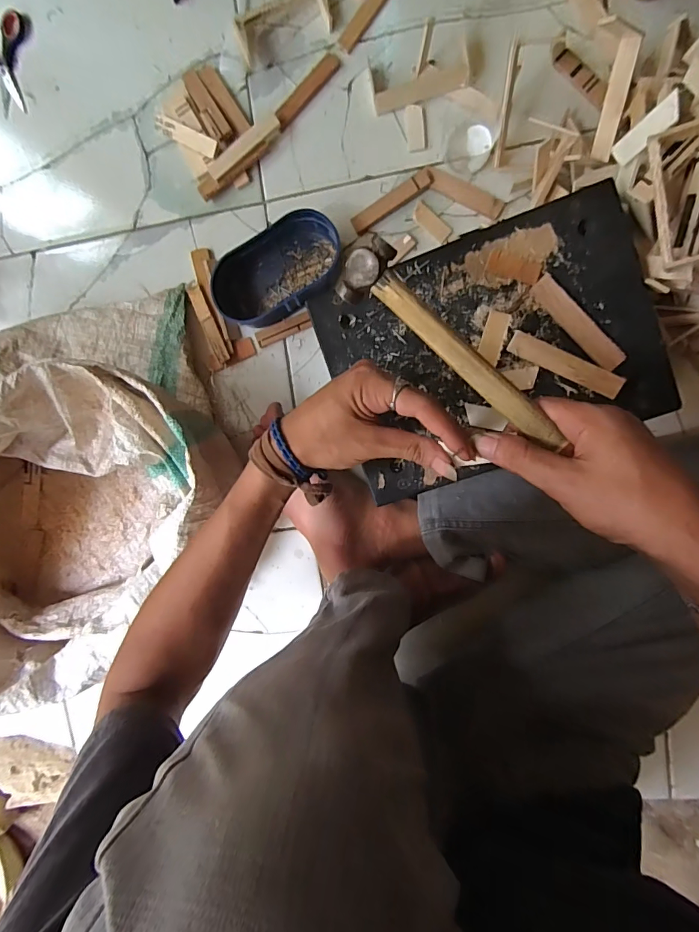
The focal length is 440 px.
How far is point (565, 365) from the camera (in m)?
0.379
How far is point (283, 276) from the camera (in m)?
0.498
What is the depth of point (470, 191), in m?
0.500
